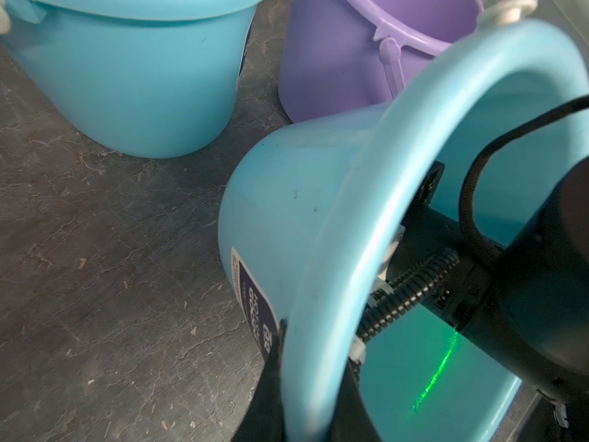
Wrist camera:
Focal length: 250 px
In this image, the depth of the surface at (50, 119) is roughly 25.5 cm.
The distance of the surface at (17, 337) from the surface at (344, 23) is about 34.7 cm.
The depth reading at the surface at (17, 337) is 20.1 cm.
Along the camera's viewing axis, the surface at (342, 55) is 22.3 cm out.
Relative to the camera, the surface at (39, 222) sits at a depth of 22.7 cm.
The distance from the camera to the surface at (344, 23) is 20.1 cm.
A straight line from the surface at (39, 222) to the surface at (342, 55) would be 30.3 cm long.
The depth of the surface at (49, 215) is 23.1 cm.
